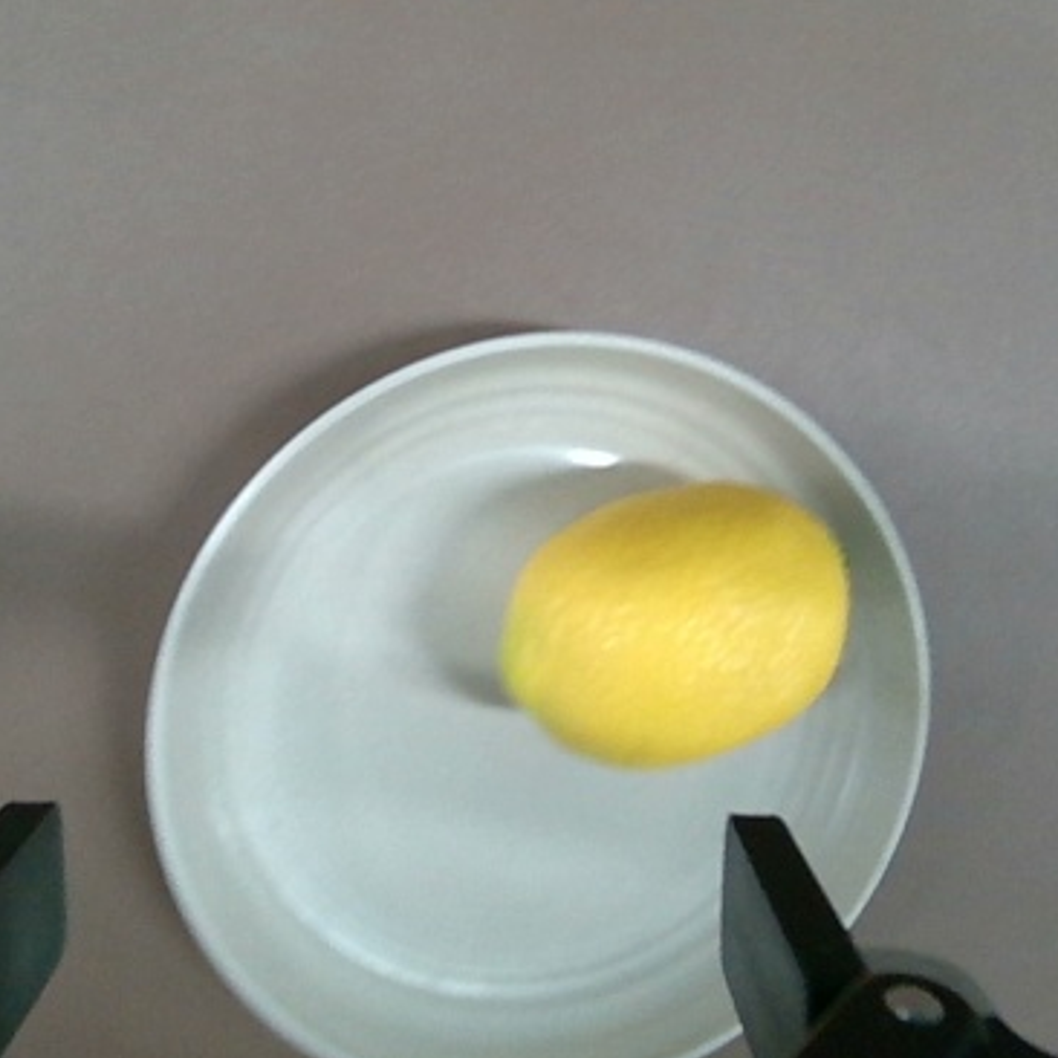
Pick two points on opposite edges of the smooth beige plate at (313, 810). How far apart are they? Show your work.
Actual span ≈ 19.7 cm
Edge pixels: (243, 1001), (825, 434)
Span in the image = √((825 - 243)² + (1001 - 434)²) = 813 px
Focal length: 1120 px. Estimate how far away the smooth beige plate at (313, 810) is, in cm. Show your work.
Depth = focal length · actual span / span in the image = 1120 · 19.7 / 813 = 27.1 cm
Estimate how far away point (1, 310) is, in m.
0.264
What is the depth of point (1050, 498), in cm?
32.1
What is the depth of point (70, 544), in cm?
27.4
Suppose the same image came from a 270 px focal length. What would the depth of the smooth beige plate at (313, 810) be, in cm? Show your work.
Depth = focal length · actual span / span in the image = 270 · 19.7 / 813 = 6.5 cm
